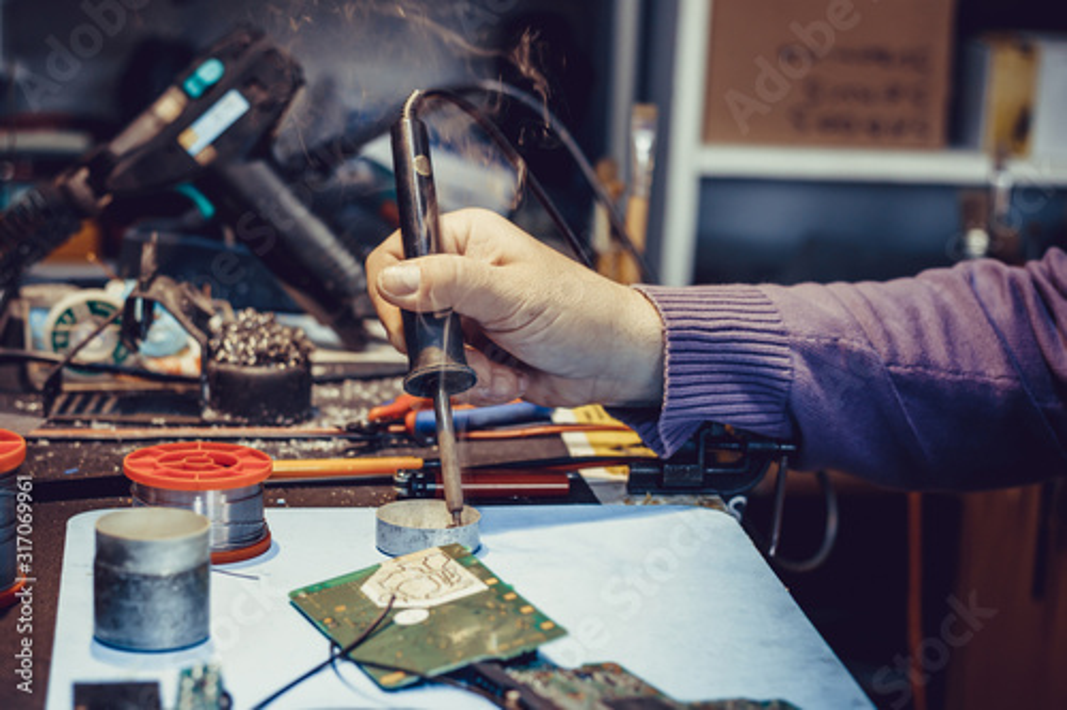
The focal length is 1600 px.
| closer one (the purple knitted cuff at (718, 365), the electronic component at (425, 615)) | The electronic component |
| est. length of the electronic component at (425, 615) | 4.5 in |
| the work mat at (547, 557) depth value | 29.1 in |
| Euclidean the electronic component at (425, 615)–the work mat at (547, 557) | 3.7 in |
